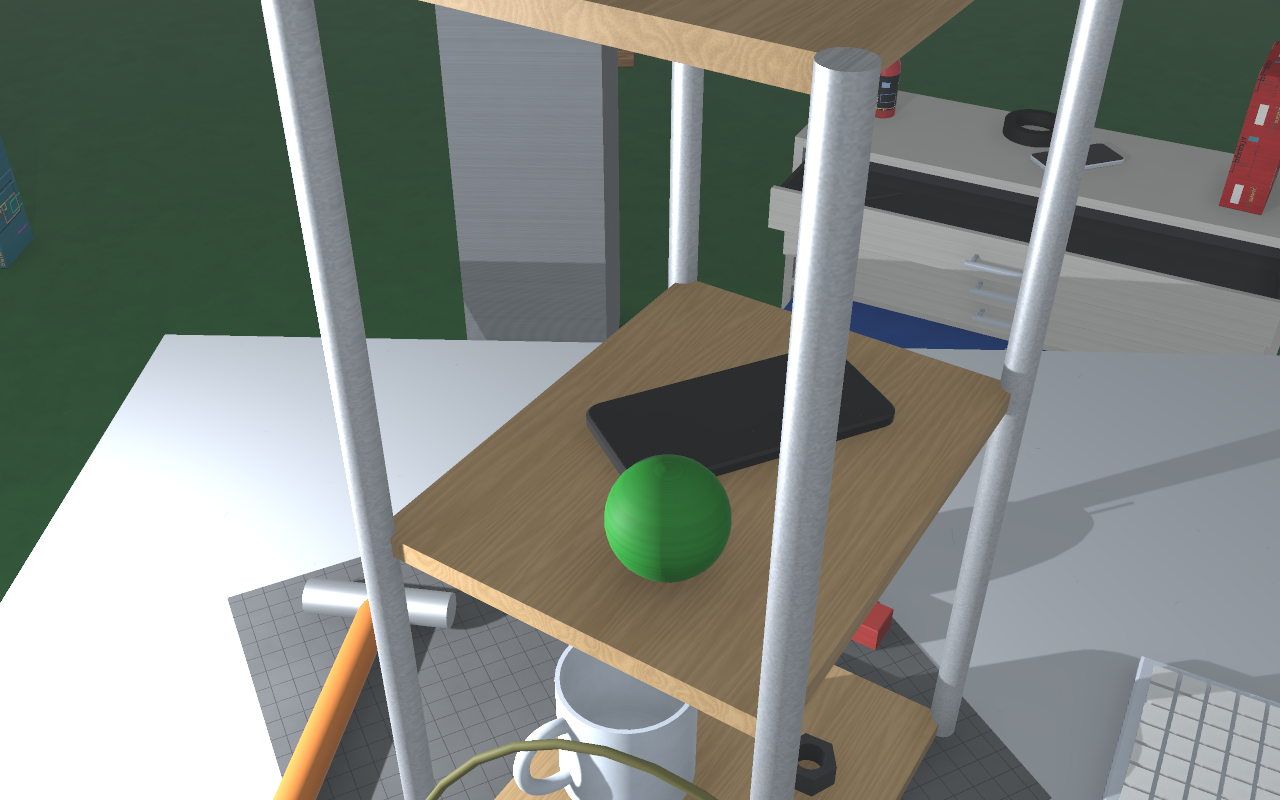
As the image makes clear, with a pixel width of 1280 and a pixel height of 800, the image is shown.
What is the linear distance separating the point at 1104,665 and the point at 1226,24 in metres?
3.79

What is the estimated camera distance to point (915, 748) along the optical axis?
2.721ft

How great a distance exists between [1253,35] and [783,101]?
1.63 metres

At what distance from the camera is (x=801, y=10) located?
1.199 feet

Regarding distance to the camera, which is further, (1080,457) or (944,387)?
(1080,457)

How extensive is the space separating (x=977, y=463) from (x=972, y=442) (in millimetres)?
461

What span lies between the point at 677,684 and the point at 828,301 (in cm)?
21.6

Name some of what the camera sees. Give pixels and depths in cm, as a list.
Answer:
- hammer [347, 673]: 86.4 cm
- mug [619, 710]: 84.9 cm

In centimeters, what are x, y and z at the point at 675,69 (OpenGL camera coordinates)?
(2.0, 18.4, -69.6)

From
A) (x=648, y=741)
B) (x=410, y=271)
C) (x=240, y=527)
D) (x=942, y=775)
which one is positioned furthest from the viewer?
(x=410, y=271)

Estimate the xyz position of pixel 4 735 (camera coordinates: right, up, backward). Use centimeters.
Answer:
(-43.3, -22.9, -85.4)

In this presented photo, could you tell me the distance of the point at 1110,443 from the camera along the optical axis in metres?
1.11

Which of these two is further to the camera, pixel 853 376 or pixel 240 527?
pixel 240 527

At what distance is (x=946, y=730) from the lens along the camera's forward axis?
84.8 centimetres

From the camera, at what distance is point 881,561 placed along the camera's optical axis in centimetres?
57.6

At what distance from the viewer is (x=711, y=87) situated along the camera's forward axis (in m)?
3.63

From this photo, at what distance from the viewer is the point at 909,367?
0.70 m

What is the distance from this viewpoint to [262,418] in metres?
1.14
